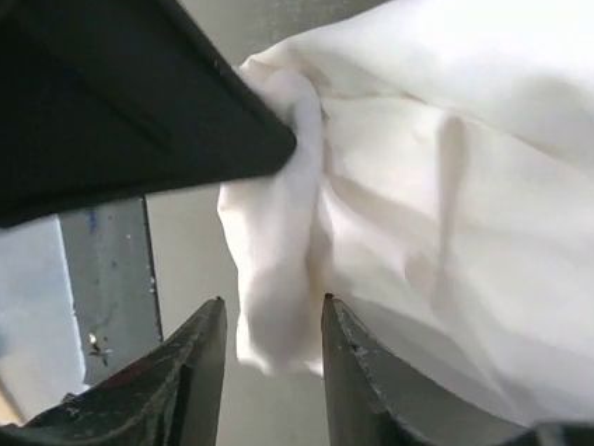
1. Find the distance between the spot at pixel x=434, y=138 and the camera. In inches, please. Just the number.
4.9
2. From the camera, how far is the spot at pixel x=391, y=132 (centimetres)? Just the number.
13.4
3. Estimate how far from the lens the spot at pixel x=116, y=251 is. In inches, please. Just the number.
11.5
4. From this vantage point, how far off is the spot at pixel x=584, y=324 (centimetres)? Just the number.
11.1
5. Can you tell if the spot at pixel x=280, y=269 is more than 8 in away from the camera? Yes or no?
No
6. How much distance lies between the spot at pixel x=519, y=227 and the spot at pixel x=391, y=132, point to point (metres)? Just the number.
0.037
